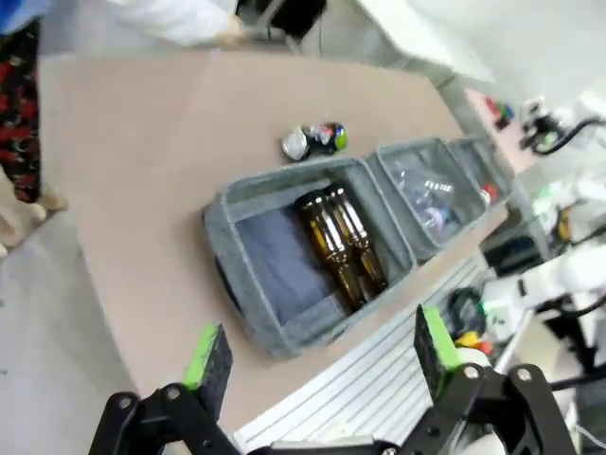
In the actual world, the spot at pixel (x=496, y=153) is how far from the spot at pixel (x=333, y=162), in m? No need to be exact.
1.80 metres

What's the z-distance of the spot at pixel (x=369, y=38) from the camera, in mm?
1752 millimetres

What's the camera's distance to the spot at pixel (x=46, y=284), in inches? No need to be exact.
37 inches

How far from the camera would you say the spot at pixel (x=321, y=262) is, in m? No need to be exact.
0.53 metres

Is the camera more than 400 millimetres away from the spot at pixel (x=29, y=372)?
Yes

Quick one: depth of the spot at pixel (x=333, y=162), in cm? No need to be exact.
53 centimetres

